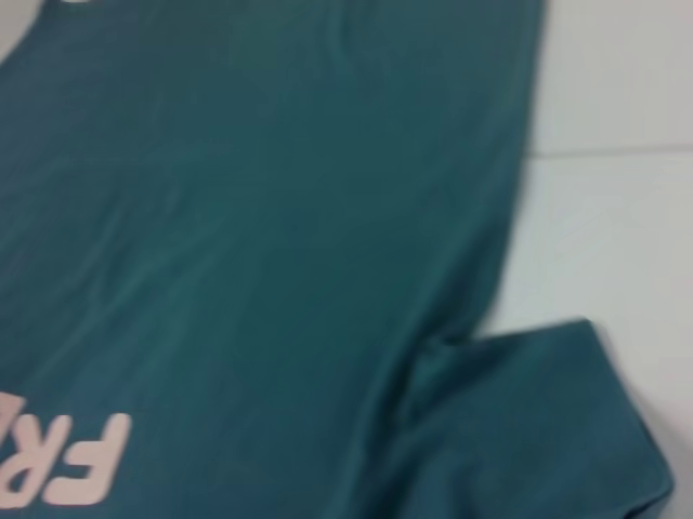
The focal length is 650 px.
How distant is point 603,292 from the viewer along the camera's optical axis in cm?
30.8

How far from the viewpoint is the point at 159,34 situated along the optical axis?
0.620m

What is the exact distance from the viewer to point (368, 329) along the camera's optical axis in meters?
0.328

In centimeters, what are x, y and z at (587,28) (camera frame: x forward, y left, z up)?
(44.7, -15.8, 15.8)

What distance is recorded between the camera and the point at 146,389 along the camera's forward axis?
343mm

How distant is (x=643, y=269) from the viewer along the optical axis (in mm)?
311

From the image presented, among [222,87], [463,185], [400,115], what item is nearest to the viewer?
[463,185]

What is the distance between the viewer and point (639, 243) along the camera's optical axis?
32.1cm

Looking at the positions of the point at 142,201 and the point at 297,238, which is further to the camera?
the point at 142,201

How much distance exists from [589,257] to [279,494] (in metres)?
0.184

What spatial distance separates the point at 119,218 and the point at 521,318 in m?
0.280

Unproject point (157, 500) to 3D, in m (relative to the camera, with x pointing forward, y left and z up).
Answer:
(0.299, 0.088, -0.108)

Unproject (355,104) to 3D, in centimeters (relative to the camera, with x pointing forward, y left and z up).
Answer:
(46.3, -0.2, 11.1)

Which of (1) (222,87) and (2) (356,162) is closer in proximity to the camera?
(2) (356,162)

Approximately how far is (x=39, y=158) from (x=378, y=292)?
33.9 cm

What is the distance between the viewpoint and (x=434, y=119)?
0.429 m

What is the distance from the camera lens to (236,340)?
0.348 m

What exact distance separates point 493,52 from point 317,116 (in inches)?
5.08

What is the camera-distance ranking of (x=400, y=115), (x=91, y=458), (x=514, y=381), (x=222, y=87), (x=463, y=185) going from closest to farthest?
1. (x=514, y=381)
2. (x=91, y=458)
3. (x=463, y=185)
4. (x=400, y=115)
5. (x=222, y=87)

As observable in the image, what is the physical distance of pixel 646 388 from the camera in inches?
10.76

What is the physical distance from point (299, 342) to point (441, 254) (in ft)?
0.286

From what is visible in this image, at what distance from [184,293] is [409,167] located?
0.155 meters

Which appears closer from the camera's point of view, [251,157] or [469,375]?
[469,375]
